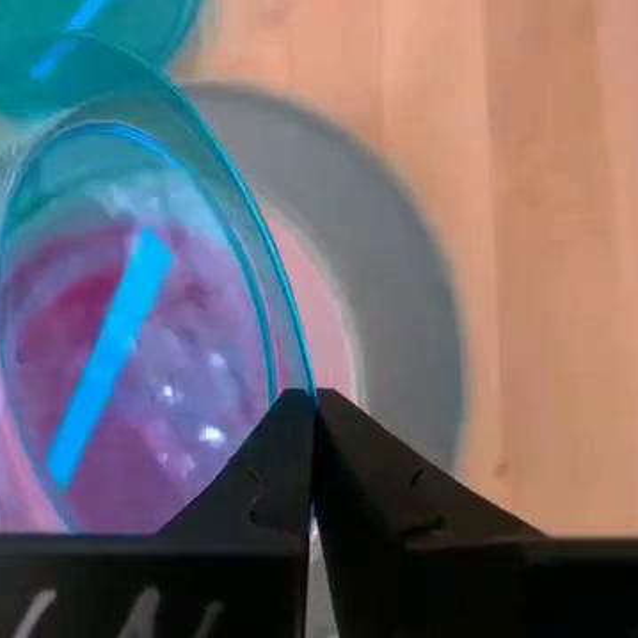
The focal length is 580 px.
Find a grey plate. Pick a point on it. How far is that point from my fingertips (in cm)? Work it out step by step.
Where the fingertips would meet: at (313, 424), depth ≈ 11.0 cm
Grey plate: at (310, 169), depth ≈ 25.9 cm
Ahead = object depth - fingertip depth = 25.9 - 11.0 = 14.9 cm
Right of the fingertips ≈ 1.2 cm
Down from the fingertips ≈ -8.8 cm
Distance = √(ahead² + right² + down²) = √(14.9² + 1.2² + (-8.8)²) = 17.3 cm
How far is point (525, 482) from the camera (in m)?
0.227
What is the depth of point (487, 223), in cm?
24.8
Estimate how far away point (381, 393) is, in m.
0.229
